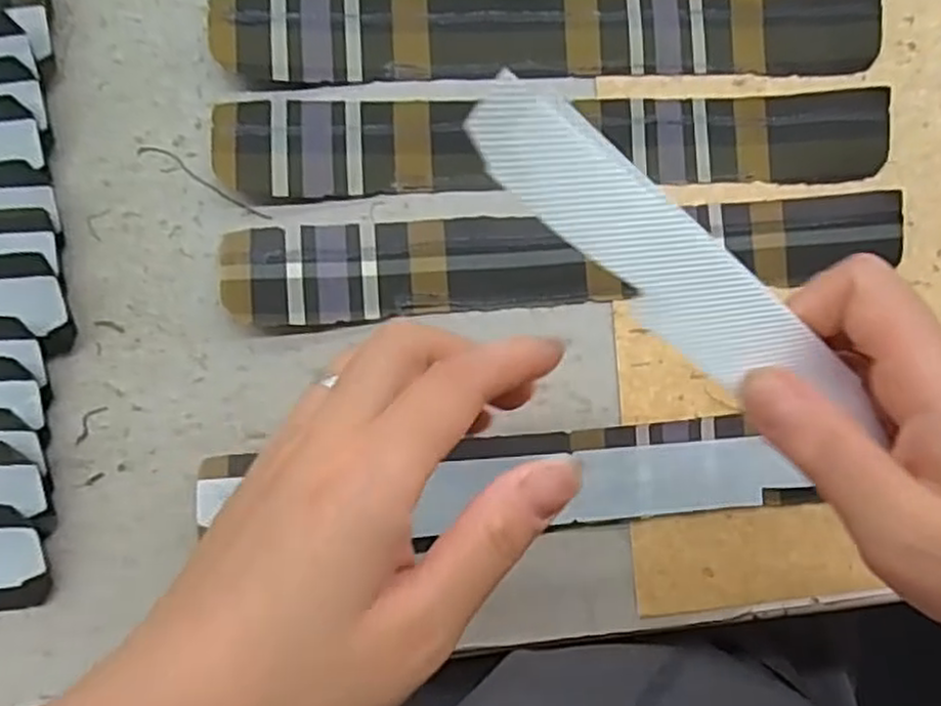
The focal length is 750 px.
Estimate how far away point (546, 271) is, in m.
0.28
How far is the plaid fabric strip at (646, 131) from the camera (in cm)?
29.1
